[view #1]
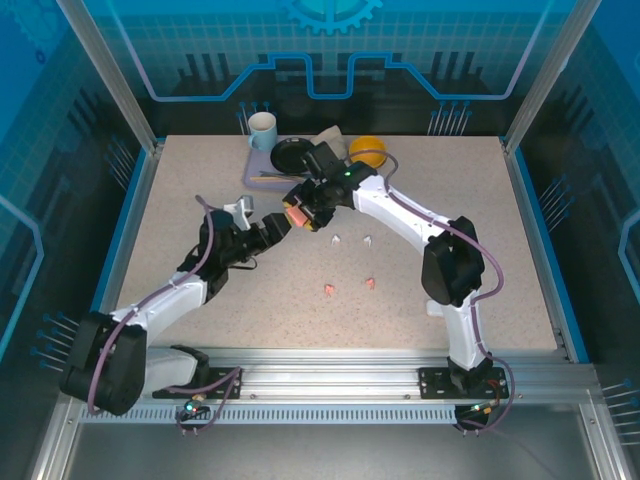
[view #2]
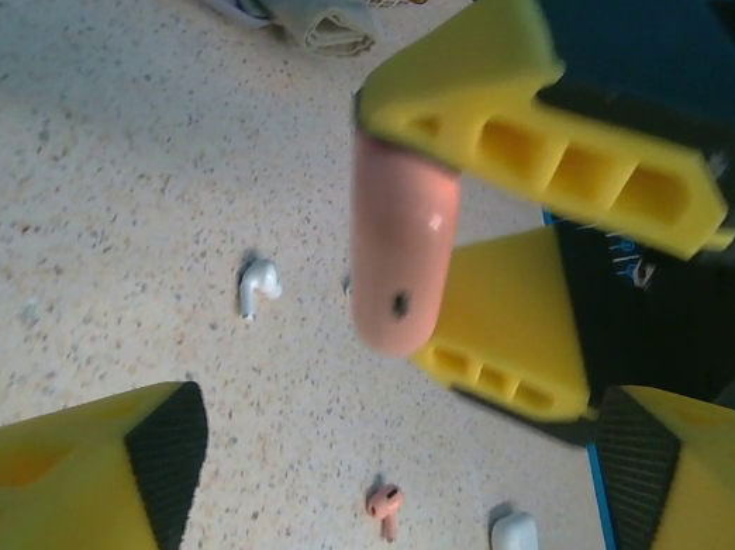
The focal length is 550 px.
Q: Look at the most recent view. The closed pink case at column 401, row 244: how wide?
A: 2 centimeters
